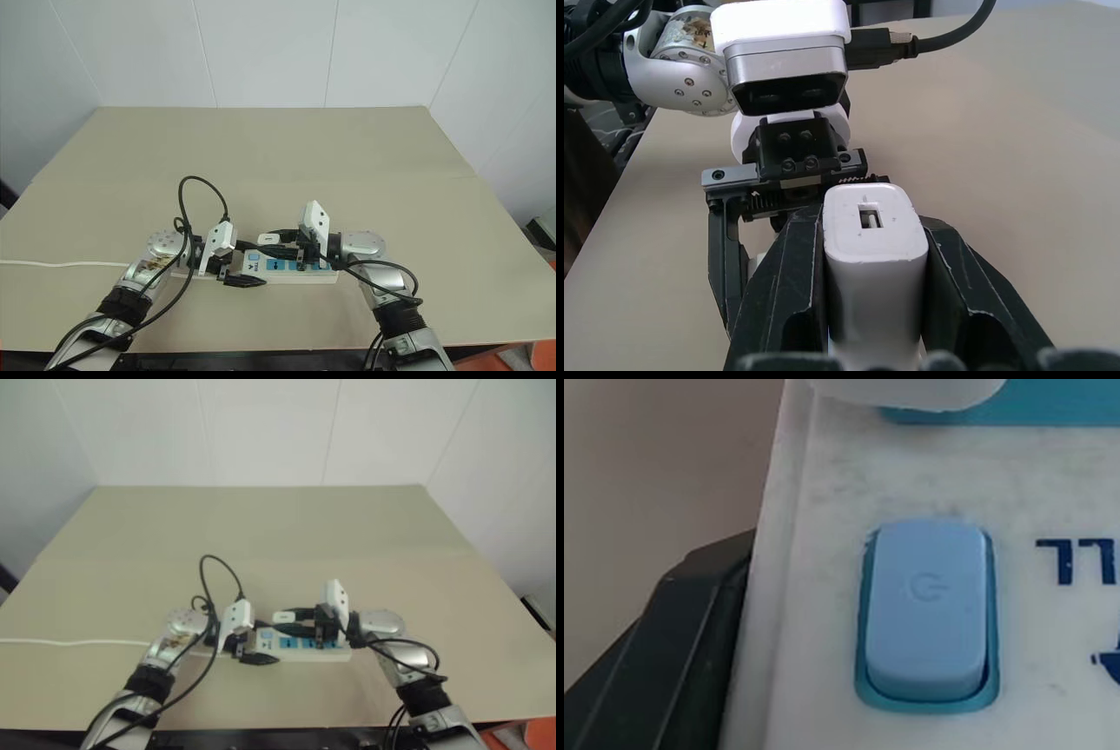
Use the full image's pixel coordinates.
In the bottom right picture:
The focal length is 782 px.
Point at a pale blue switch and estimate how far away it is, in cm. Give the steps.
Position in the image: (925, 612)
Opposite edges: (868, 606), (986, 614)
Apparent span = √((986 − 868)² + (614 − 606)²) = 118 px
Physical span ≈ 1.1 cm
Depth = focal length × physical span / apparent span = 782 × 1.1 / 118 = 7.3 cm
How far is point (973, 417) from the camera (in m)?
0.10
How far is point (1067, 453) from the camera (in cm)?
9.2
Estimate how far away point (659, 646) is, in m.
0.07
